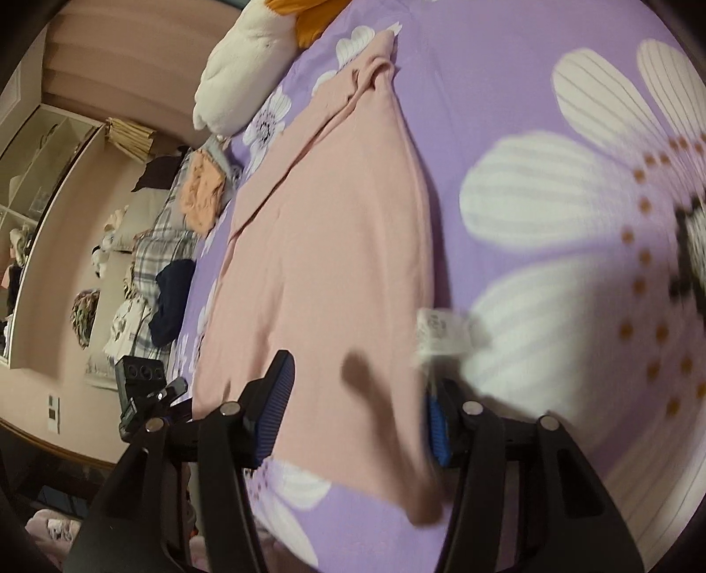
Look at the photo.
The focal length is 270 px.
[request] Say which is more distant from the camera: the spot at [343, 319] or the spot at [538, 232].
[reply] spot at [343, 319]
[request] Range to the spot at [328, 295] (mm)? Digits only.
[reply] 170
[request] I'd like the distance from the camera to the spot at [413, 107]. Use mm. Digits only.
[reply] 165
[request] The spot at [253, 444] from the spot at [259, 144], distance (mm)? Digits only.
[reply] 679
